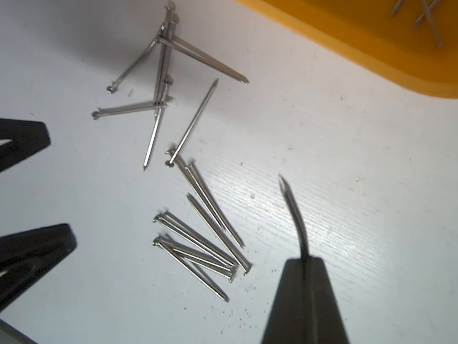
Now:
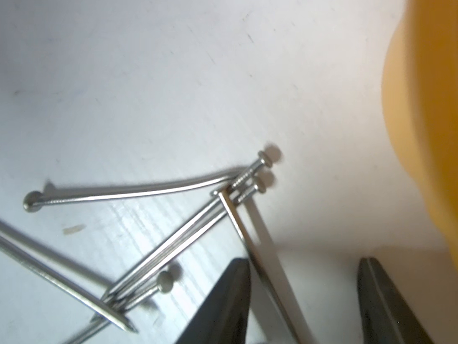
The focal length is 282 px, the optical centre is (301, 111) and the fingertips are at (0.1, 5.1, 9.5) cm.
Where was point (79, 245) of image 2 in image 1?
[136, 97]
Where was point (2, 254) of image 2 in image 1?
[115, 117]
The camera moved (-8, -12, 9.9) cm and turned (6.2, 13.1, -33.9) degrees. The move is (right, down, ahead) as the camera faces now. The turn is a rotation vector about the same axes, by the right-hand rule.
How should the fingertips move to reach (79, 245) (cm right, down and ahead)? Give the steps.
Match in image 1: (136, 97)
Lens distortion: small
Without the rotation = (136, 97) rotated by (-6.2, -13.1, 33.9) degrees = (78, 2)
Parallax in y = 2 - 245 = -243 px
Pixels from centre = 2 - 111 = -109 px
Depth = (focal length · move down - pixels from centre · move ahead) / parallax = (282 · (-12) - (-109) · 9.9) / (-243) = (-3384 - (-1079.1)) / (-243) = -2304.9 / (-243) = 9.5 cm
Right of the camera ≈ -7.5 cm
Down from the camera ≈ 4.2 cm
From the fingertips = (right, down, depth) - fingertips = (-7.5, 4.2, 9.5) - (0.1, 5.1, 9.5) = (-7.6, -0.9, 0.0) cm
If I closed now, would that point be between the fingertips? no
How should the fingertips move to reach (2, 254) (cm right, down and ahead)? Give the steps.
Match in image 1: (115, 117)
Lens distortion: small
Without the rotation = (115, 117) rotated by (-6.2, -13.1, 33.9) degrees = (38, 5)
Parallax in y = 5 - 254 = -249 px
Pixels from centre = 5 - 111 = -106 px
Depth = (focal length · move down - pixels from centre · move ahead) / parallax = (282 · (-12) - (-106) · 9.9) / (-249) = (-3384 - (-1049.4)) / (-249) = -2334.6 / (-249) = 9.4 cm
Right of the camera ≈ -10.0 cm
Down from the camera ≈ 4.4 cm
From the fingertips = (right, down, depth) - fingertips = (-10.0, 4.4, 9.4) - (0.1, 5.1, 9.5) = (-10.1, -0.7, -0.1) cm
If I closed now, would that point be between the fingertips? no
